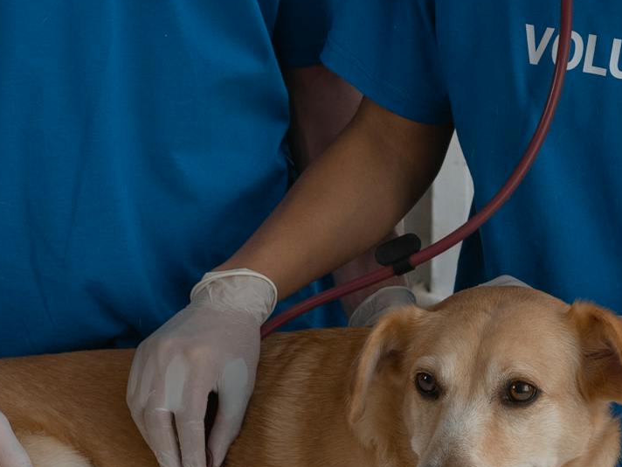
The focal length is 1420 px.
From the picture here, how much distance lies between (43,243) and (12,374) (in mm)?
171

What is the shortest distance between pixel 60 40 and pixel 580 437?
79cm

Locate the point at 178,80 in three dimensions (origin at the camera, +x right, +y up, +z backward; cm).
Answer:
(-17, 19, -179)

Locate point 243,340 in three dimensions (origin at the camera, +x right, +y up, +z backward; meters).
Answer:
(-0.08, -0.13, -1.70)

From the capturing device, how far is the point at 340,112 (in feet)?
6.60

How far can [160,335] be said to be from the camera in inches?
66.3

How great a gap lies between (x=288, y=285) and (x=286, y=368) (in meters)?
0.14

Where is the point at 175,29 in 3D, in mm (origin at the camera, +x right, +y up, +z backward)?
(-168, 253, -1778)

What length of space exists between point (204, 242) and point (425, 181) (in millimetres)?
301

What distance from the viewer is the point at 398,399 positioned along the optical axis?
1.68m

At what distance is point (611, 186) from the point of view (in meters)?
1.65

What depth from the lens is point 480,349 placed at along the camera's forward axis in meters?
1.59

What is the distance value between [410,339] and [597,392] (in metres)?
0.23

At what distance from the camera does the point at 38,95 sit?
5.84 ft

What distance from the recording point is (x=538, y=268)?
5.76 feet

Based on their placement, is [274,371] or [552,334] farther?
[274,371]

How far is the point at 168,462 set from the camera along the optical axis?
1699 millimetres

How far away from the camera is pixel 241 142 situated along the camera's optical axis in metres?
1.84

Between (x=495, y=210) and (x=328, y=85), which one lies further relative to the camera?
(x=328, y=85)

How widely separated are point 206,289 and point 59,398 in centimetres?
24
